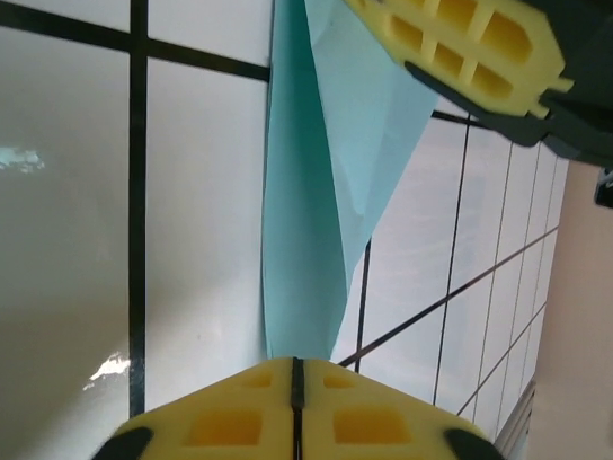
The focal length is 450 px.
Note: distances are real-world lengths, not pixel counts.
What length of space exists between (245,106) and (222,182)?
0.020m

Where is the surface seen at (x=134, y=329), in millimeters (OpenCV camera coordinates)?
(-38, 22, 96)

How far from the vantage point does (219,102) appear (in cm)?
10.4

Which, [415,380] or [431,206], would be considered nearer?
[431,206]

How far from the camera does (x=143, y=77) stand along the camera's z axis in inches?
3.44

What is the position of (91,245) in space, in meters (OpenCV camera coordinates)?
(-0.042, 0.003, 0.085)

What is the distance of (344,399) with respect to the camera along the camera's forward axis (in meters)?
0.073

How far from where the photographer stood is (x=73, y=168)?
80mm

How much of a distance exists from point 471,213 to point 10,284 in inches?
9.83

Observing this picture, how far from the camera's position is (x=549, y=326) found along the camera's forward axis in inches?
24.04

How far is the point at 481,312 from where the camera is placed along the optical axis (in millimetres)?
330

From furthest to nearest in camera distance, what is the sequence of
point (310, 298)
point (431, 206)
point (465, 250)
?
1. point (465, 250)
2. point (431, 206)
3. point (310, 298)

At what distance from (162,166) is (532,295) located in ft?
1.633

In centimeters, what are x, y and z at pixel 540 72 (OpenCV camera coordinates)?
(4.5, -3.0, 8.6)

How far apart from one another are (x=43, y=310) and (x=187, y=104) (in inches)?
2.00

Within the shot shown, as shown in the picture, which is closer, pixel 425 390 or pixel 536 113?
pixel 536 113

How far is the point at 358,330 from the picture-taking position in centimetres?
18.1

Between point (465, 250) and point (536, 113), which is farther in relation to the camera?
point (465, 250)

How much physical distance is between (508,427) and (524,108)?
0.513 metres

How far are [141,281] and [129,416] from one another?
0.102 feet

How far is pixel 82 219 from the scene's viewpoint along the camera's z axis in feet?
0.272

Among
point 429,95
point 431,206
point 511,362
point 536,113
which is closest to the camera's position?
point 536,113

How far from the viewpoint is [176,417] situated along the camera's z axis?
0.068m
